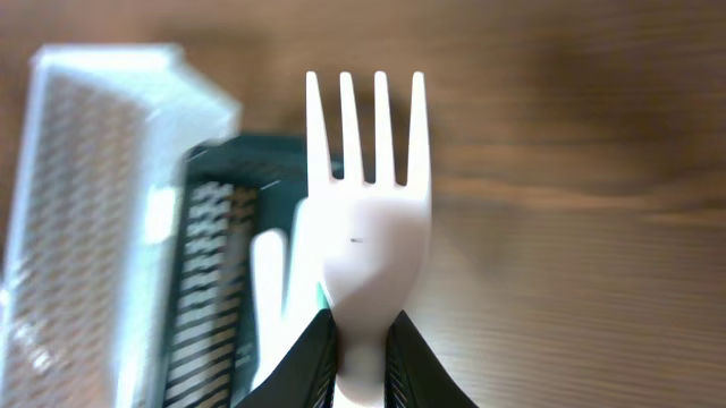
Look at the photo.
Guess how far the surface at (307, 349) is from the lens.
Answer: 7.2 centimeters.
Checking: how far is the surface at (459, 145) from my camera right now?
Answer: 27.3 centimeters.
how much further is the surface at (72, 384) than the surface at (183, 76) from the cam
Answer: 5.9 centimeters.
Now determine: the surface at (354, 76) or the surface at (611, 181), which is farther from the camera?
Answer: The surface at (354, 76).
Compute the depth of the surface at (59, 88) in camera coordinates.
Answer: 26.2 centimeters.
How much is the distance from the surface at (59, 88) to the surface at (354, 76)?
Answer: 21.6 centimeters.
